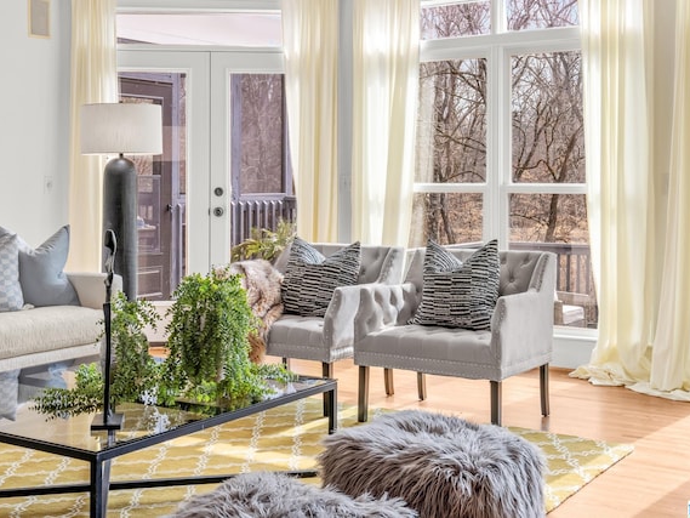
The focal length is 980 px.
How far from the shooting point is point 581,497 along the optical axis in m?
3.60

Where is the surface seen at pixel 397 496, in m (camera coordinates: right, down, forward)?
(0.15, 0.66, 2.72)

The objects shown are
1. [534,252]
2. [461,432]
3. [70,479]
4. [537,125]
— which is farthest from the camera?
[537,125]

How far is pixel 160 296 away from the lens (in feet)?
23.3

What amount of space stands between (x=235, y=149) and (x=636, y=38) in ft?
9.50

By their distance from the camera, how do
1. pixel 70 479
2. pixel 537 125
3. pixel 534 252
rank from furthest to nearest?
1. pixel 537 125
2. pixel 534 252
3. pixel 70 479

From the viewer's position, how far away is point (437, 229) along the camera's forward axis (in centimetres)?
668

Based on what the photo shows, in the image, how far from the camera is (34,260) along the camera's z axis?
5.34 metres

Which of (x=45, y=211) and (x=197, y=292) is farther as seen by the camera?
(x=45, y=211)

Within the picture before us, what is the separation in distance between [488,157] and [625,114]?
1034mm

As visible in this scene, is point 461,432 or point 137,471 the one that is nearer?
point 461,432

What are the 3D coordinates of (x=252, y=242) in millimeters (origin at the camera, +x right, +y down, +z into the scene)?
(-665, -122, 7043)

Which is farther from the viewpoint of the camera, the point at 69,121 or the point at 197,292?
the point at 69,121

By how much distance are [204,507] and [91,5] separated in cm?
524

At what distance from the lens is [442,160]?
6640 millimetres

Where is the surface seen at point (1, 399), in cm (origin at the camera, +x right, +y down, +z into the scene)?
(-121, 50, 344)

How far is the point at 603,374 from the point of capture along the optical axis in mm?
5753

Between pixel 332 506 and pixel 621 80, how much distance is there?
4.07 m

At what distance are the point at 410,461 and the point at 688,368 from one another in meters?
3.13

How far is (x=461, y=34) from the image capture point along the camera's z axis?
6500mm

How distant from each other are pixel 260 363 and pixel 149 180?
8.11ft

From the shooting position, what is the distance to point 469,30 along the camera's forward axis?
647 centimetres

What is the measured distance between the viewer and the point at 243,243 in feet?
23.3
